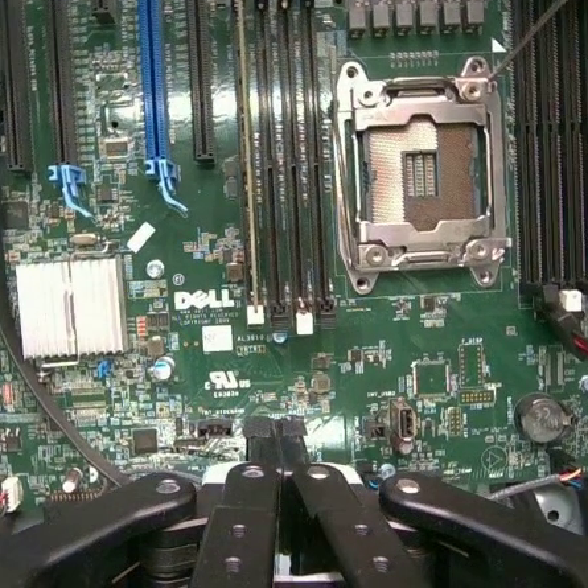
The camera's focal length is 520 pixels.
Could you tell me the width of the silver heatsink at 70,300?
around 4.6 cm
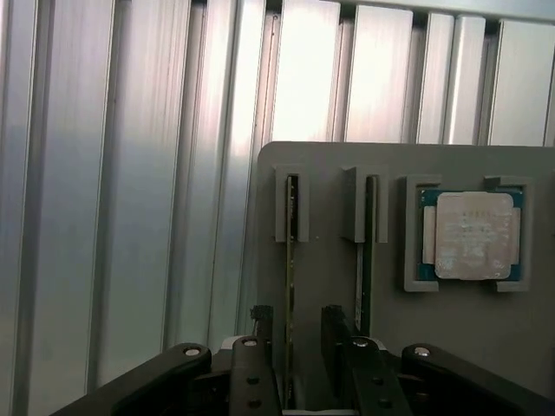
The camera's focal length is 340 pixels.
Could you tell me the width of the square silver processor chip?
around 4.1 cm
